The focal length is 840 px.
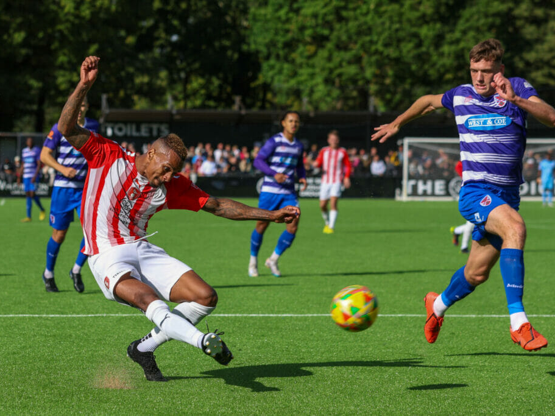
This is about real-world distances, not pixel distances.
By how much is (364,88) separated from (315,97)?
6515 millimetres

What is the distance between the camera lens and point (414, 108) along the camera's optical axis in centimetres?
653

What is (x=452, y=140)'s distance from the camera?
34514mm

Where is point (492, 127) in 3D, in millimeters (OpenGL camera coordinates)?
(1594, 596, -6201)

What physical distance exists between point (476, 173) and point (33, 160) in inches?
716

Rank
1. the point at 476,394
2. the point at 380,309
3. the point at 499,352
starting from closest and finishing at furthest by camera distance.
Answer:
the point at 476,394, the point at 499,352, the point at 380,309

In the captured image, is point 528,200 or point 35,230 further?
point 528,200

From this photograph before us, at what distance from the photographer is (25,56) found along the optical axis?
4657 centimetres

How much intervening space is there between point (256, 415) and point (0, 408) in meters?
1.49

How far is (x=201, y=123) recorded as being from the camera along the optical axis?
123 ft

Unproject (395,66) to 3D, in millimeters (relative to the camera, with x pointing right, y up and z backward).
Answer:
(6748, 8070, -47730)

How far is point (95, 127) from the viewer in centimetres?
959

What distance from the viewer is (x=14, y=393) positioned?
519cm

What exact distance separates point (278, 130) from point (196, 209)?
101ft

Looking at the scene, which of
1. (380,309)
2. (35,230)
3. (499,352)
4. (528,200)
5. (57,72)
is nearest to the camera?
(499,352)

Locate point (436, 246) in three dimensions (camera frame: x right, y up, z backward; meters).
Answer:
(3.01, -0.74, -15.82)

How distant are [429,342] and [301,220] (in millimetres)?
16061

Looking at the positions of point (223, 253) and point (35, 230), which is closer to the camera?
point (223, 253)

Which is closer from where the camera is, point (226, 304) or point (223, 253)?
point (226, 304)

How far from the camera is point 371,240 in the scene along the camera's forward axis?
17.0 meters

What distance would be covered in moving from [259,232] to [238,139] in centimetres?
2621

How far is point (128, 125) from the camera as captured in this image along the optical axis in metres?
38.1

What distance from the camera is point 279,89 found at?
38.9m
